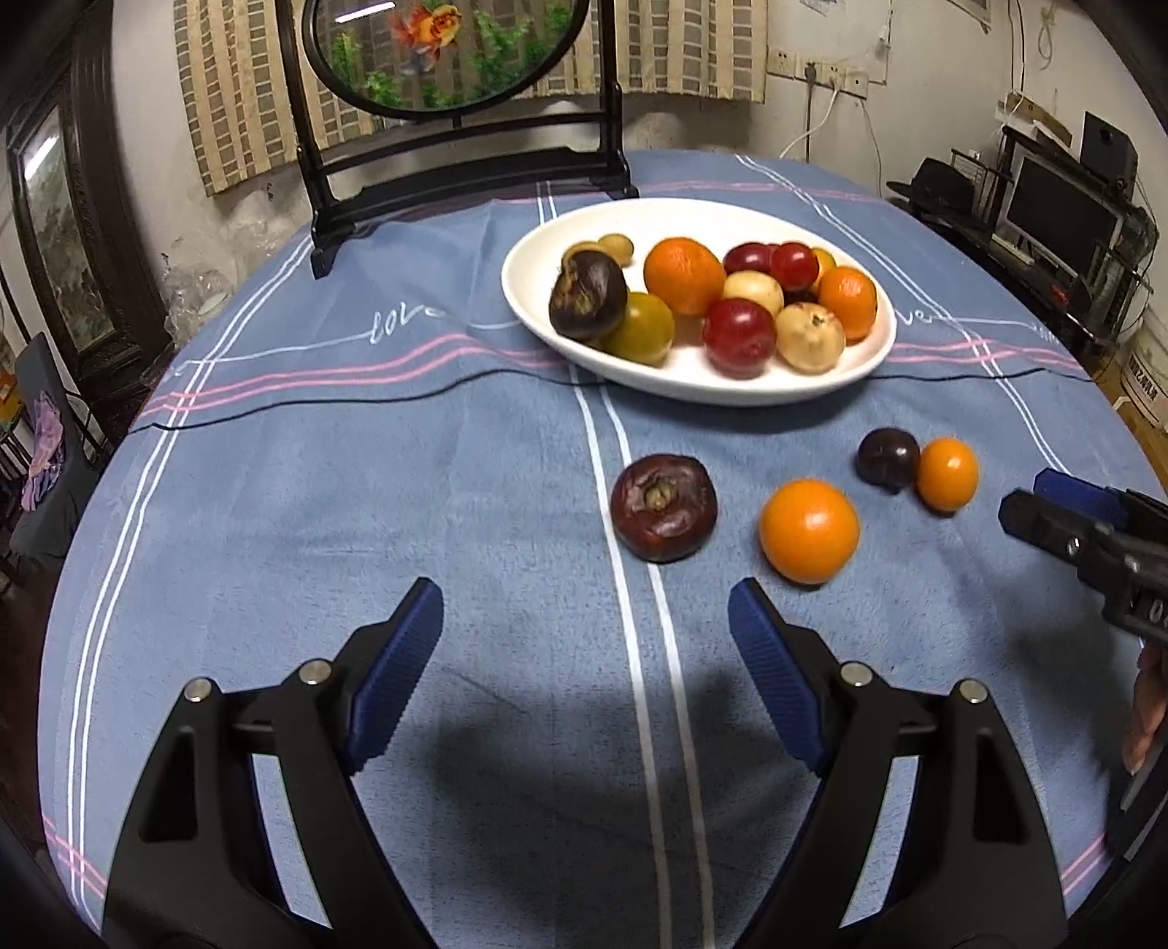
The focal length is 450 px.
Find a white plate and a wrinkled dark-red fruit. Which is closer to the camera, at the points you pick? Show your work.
White plate: at (683, 212), depth ≈ 33.7 cm
Wrinkled dark-red fruit: at (663, 502), depth ≈ 16.5 cm
Compare the depths: 16.5 < 33.7
Closer: wrinkled dark-red fruit
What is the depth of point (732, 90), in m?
0.730
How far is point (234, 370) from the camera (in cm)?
26.5
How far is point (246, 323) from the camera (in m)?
0.313
